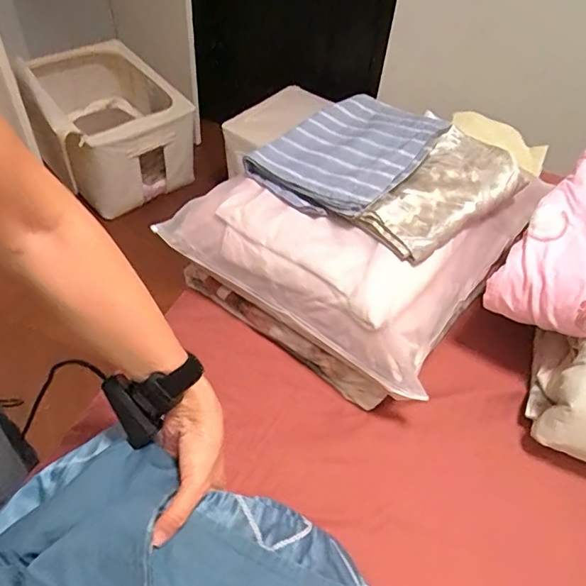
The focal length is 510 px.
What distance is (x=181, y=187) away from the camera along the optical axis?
6.175 feet

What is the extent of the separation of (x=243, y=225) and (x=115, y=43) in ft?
5.492

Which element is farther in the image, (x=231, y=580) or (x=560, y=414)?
(x=560, y=414)

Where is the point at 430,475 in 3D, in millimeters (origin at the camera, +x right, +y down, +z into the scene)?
(172, 228, 631)

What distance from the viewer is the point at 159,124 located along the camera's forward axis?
1849mm

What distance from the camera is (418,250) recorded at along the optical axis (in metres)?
0.640

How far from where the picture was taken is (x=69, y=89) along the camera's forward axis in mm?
1964

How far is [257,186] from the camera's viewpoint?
2.469ft

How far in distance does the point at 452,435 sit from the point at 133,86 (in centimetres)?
187.1

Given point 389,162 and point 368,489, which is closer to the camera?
point 368,489

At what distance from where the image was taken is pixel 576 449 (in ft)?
2.023

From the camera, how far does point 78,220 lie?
39.3 cm

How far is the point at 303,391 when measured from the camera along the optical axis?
2.321ft

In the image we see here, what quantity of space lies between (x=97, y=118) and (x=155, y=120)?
0.343 metres

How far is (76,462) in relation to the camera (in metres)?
0.539

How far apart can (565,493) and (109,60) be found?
2067 millimetres

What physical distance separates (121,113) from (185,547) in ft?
6.382

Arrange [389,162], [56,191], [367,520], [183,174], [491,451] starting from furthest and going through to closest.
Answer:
[183,174], [389,162], [491,451], [367,520], [56,191]

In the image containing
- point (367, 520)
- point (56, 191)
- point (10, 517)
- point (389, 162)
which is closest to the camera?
point (56, 191)

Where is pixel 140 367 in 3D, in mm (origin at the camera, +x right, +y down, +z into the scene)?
(-133, 65, 440)

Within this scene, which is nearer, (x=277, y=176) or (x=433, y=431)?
(x=433, y=431)

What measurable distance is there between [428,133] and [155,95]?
154.1cm

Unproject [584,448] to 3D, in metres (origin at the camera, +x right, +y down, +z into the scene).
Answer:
(0.350, 0.186, 0.607)
